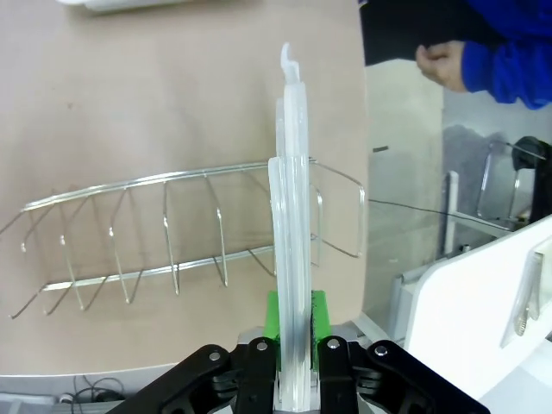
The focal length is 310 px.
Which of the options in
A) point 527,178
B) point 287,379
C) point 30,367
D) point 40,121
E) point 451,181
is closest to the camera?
point 287,379

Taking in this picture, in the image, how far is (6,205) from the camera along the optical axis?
23.0 centimetres

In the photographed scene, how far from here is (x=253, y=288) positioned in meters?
0.336

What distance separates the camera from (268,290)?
0.343m

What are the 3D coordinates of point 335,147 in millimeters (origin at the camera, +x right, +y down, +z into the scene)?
(65, -70, 325)

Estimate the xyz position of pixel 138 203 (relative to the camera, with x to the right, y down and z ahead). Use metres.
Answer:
(-0.130, -0.009, 0.277)

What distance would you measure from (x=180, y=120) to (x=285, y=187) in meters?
0.200

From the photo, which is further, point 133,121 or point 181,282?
point 181,282

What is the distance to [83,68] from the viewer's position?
8.95 inches

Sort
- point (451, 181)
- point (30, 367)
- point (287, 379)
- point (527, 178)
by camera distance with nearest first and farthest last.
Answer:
point (287, 379) → point (30, 367) → point (451, 181) → point (527, 178)

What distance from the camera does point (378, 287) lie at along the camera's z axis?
1576 millimetres

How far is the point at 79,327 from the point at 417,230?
1.617 metres

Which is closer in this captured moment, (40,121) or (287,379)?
(287,379)

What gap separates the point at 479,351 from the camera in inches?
22.58

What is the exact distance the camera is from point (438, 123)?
1.454m

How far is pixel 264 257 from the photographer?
332 millimetres

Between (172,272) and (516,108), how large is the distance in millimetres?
2451

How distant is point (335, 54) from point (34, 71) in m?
0.304

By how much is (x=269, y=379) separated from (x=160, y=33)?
0.287 m

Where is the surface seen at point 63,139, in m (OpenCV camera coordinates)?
(-0.196, -0.069, 0.238)

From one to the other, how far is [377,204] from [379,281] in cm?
42.7

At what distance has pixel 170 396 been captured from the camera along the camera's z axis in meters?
0.075

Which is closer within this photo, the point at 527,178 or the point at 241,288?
the point at 241,288
